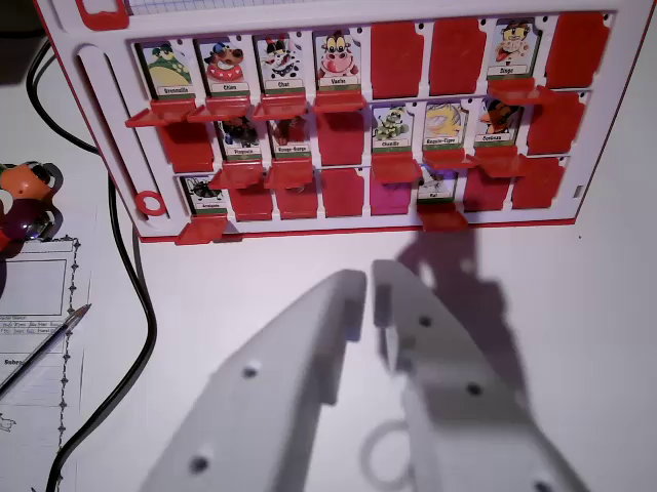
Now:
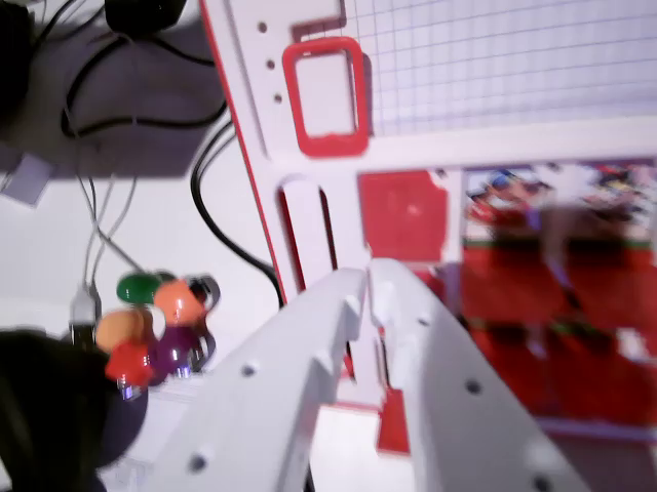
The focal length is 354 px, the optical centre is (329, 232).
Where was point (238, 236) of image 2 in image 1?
[75, 130]
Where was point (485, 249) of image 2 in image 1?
[222, 98]
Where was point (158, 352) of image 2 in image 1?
[9, 222]
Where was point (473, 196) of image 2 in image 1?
[205, 59]
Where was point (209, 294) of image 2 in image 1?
[53, 177]
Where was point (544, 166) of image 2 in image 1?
[234, 37]
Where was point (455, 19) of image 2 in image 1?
out of view
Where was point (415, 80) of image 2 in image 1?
out of view
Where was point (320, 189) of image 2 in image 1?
[105, 54]
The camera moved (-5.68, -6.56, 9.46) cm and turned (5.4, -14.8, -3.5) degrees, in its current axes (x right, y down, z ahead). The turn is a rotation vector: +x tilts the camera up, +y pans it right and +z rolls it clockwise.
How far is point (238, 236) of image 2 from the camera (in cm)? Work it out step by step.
Match in image 1: (75, 130)
Lens distortion: small
With the camera's turn undone = (75, 130) rotated by (-5.4, 14.8, 3.5) degrees = (202, 166)
Shift in y = 166 - 236 = -70 px
Pixels from centre = 166 - 232 = -66 px
Depth = (focal length * move down - pixels from centre * move ahead) / shift = (354 * (-6.56) - (-66) * 9.46) / (-70) = (-2322.24 - (-624.36)) / (-70) = -1697.88 / (-70) = 24.3 cm
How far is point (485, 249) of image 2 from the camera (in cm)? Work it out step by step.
Match in image 1: (222, 98)
Lens distortion: small
With the camera's turn undone = (222, 98) rotated by (-5.4, 14.8, 3.5) degrees = (325, 136)
Shift in x = 325 - 485 = -160 px
Pixels from centre = 325 - 329 = -4 px
Depth = (focal length * move right - pixels from centre * move ahead) / shift = (354 * (-5.68) - (-4) * 9.46) / (-160) = (-2010.72 - (-37.84)) / (-160) = -1972.88 / (-160) = 12.3 cm
